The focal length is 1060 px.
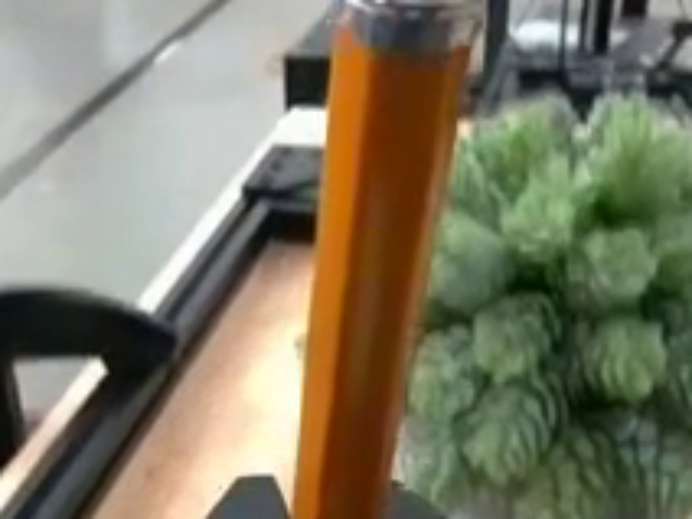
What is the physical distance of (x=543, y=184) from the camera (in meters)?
0.281

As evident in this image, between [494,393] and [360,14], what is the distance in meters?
0.207

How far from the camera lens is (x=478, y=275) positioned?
10.61 inches

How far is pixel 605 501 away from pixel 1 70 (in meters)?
3.418

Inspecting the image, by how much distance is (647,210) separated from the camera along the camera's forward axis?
0.279 meters

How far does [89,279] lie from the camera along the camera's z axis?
86.12 inches

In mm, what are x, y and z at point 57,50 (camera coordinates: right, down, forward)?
(-973, -696, 3543)

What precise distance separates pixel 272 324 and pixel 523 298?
0.208 m

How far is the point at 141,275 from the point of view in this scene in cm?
219.7

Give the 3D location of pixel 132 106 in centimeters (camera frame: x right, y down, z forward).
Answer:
(-62.5, -44.1, 307.5)

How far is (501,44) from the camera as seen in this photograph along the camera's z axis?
2.571m

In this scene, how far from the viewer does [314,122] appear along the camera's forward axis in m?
0.671

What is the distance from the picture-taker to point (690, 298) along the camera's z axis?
27.4 cm

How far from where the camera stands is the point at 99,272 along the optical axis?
221.5 cm

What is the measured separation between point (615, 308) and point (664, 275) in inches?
0.71

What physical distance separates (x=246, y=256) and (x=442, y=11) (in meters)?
0.446

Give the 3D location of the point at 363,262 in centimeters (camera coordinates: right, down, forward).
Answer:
(0.1, 0.0, 7.4)

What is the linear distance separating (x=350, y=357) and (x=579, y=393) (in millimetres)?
201
